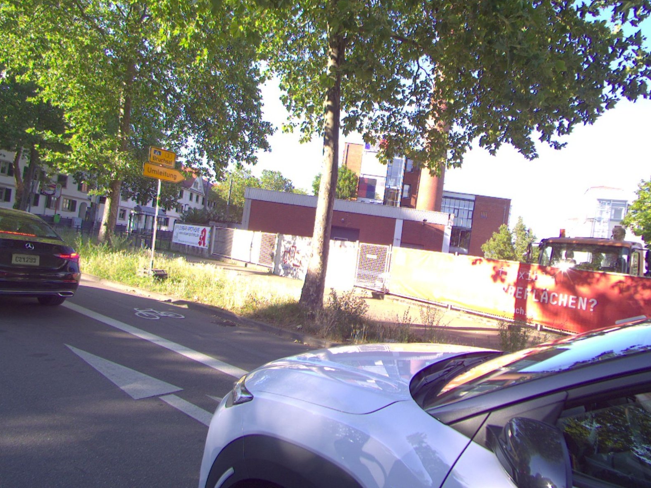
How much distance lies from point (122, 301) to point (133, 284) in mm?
1968

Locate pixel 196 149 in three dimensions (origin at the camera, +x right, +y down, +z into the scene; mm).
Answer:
(-6618, -4677, 21424)

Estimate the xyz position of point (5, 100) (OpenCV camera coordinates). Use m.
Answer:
(-21.11, -9.06, 28.22)

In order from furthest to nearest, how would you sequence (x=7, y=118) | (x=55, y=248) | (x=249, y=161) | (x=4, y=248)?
(x=7, y=118), (x=249, y=161), (x=55, y=248), (x=4, y=248)

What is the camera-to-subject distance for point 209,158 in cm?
2133

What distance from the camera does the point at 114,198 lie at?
53.5 ft

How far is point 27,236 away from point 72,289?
0.95m

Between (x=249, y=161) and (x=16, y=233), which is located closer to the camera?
(x=16, y=233)

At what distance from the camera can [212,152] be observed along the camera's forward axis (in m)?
18.9

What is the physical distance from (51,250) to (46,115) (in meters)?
33.9

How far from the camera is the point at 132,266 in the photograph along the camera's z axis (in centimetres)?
1220

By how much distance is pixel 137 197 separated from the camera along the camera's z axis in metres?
60.6

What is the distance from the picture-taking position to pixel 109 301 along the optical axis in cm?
815

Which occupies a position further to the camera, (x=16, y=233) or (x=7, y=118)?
(x=7, y=118)

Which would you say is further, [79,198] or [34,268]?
[79,198]

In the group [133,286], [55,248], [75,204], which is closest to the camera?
[55,248]

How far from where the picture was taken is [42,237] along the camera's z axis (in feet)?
20.3

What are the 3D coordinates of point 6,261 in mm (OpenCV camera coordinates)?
(-4240, 230, 5640)

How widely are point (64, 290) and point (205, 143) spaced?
15.9 meters

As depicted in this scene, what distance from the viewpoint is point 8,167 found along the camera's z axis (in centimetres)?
5040

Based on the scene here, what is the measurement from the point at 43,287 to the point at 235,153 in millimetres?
16171

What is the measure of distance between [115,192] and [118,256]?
13.5ft

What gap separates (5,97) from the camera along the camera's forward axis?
27.7 m
